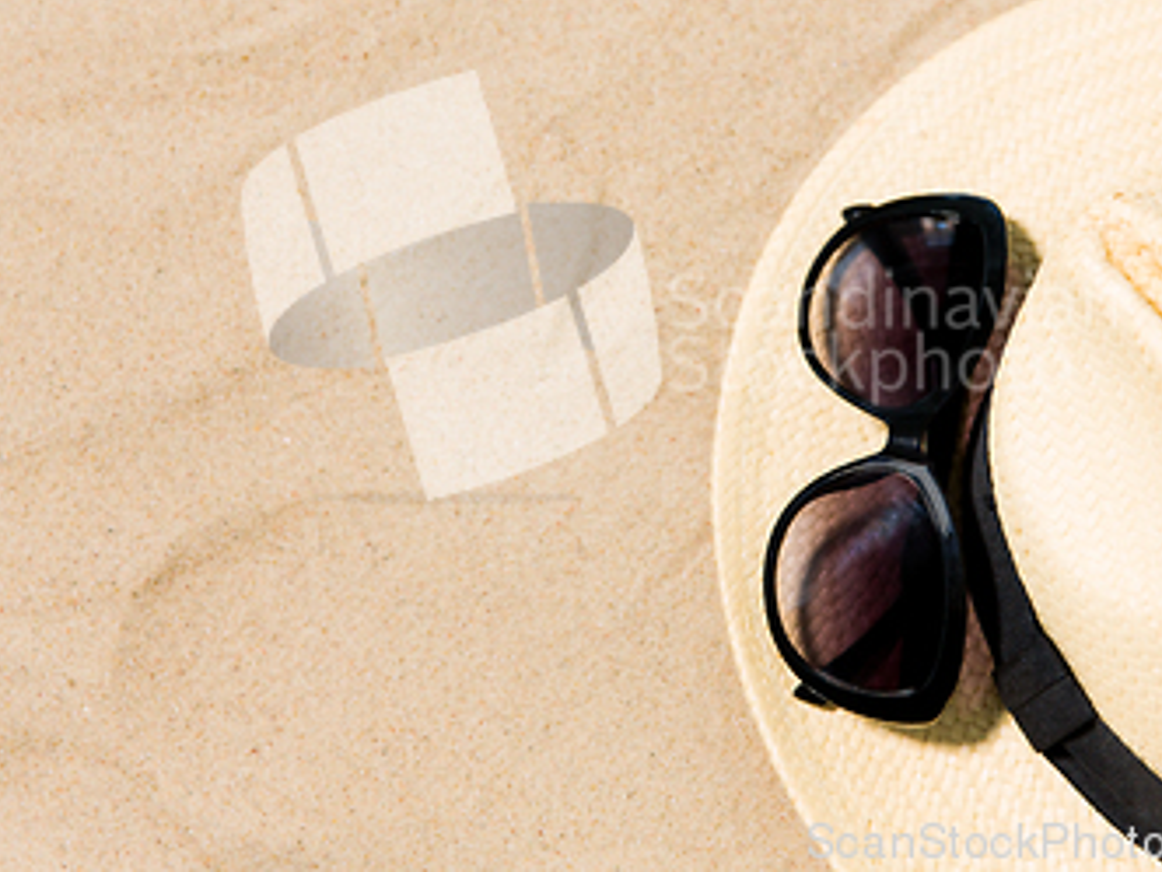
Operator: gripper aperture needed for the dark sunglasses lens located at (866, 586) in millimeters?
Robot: 58 mm.
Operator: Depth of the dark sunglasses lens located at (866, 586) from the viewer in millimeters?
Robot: 471 mm.
